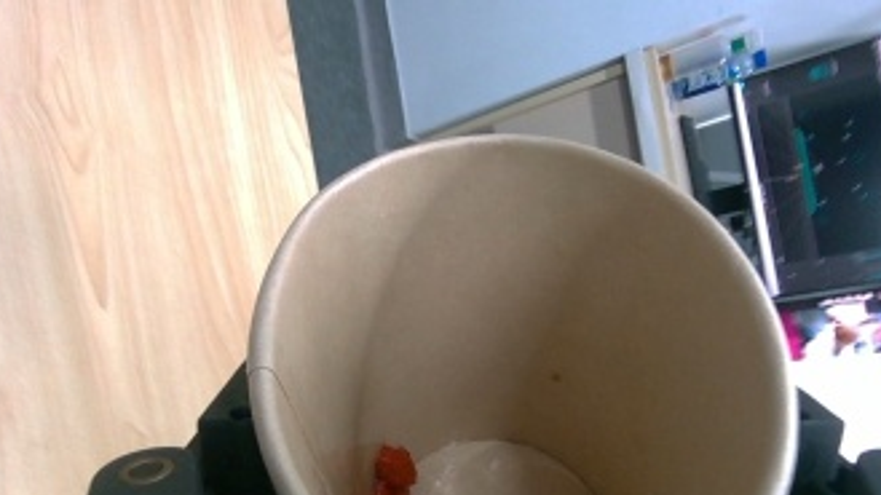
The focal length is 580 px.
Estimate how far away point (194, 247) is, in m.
0.359
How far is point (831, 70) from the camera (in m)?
1.472
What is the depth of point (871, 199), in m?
1.466
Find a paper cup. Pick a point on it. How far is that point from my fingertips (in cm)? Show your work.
Where the fingertips would meet: pixel (488, 355), depth ≈ 11.2 cm
Paper cup: pixel (518, 325), depth ≈ 12.6 cm
Forward = object depth - fingertip depth = 12.6 - 11.2 = 1.4 cm
Right of the fingertips ≈ 0.8 cm
Down from the fingertips ≈ -0.6 cm
Distance = √(forward² + right² + down²) = √(1.4² + 0.8² + (-0.6)²) = 1.7 cm
